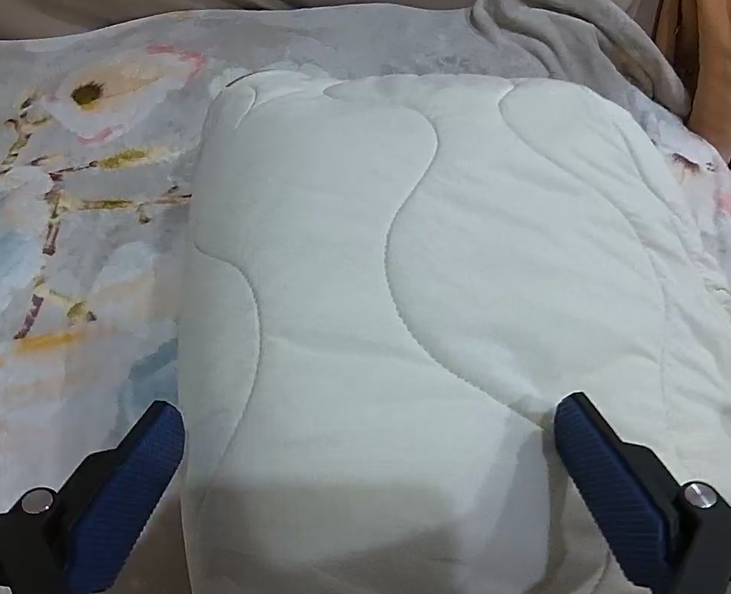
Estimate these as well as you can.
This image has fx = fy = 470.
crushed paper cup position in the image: no crushed paper cup in this image
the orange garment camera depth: 46 centimetres
